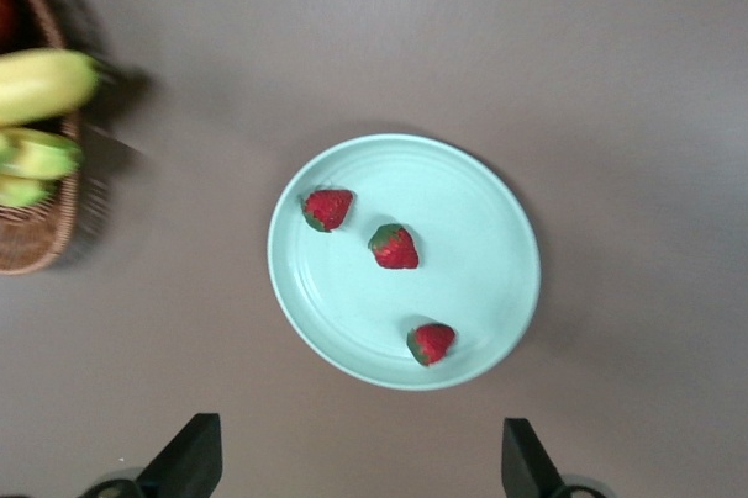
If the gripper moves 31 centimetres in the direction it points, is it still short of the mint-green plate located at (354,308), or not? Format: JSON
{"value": false}
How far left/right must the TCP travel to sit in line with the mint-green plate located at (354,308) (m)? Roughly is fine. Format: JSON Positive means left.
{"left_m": 0.02}
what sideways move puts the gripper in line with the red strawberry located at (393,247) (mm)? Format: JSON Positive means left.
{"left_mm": -10}
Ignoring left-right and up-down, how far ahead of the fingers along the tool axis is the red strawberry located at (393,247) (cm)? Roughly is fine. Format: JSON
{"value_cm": 17}
